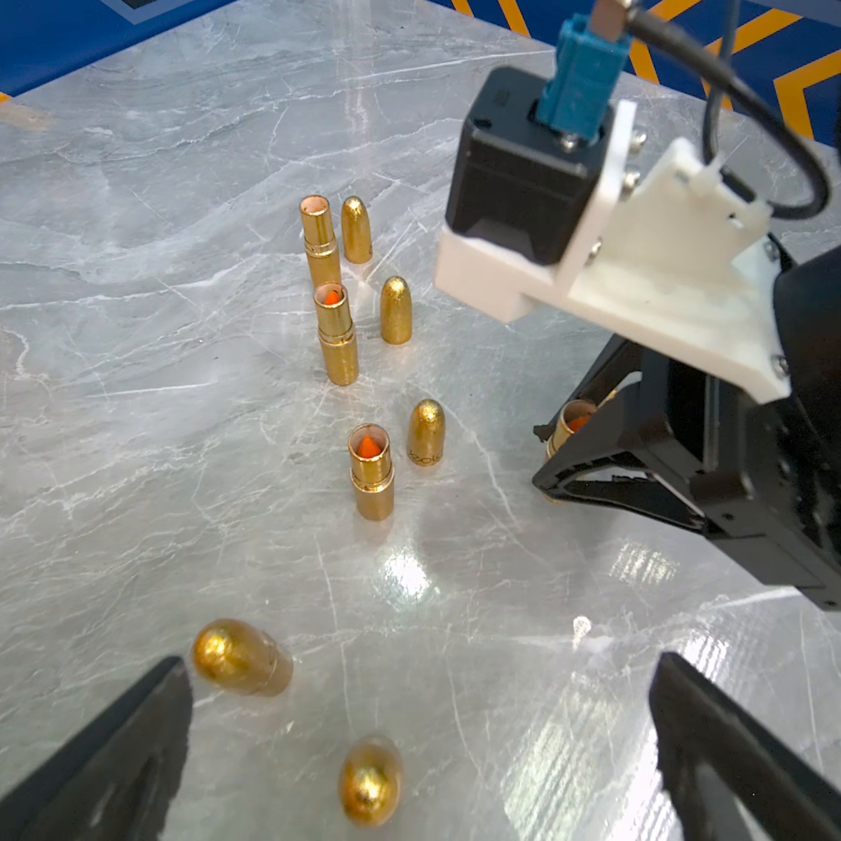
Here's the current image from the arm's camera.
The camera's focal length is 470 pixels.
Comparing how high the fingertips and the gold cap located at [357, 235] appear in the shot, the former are lower.
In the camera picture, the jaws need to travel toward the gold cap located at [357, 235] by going up.
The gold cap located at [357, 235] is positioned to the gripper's left.
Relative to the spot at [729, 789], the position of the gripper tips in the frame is higher.
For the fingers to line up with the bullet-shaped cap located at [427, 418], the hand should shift 0.1 cm to the right.
